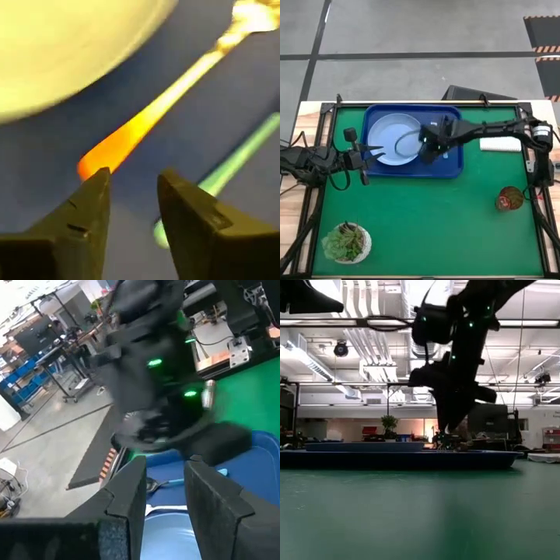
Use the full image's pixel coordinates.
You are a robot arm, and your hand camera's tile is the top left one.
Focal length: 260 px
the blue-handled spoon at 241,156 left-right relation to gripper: Right
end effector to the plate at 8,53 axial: 0.078 m
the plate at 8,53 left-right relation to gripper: Left
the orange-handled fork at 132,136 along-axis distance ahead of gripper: 0.055 m
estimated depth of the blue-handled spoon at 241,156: 0.159 m
